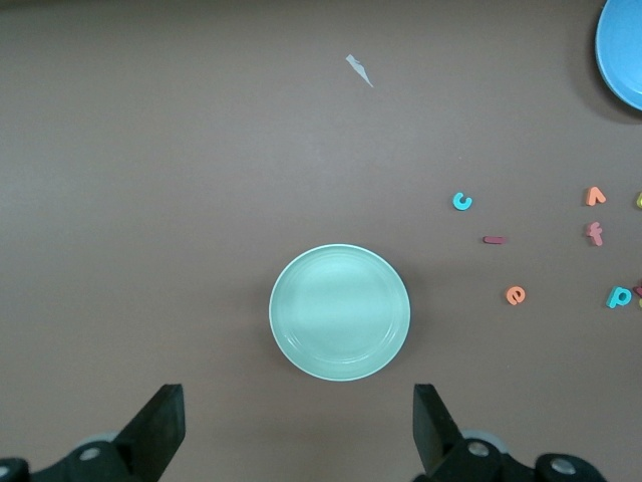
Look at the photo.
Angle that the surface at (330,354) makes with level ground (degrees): 16°
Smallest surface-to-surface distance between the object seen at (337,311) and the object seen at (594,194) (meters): 0.274 metres
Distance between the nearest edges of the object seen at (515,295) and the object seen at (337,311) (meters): 0.139 metres
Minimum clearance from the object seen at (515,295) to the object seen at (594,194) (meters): 0.143 metres
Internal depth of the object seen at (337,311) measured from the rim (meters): 0.019 metres
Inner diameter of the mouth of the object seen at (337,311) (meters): 0.185 metres
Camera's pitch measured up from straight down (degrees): 6°
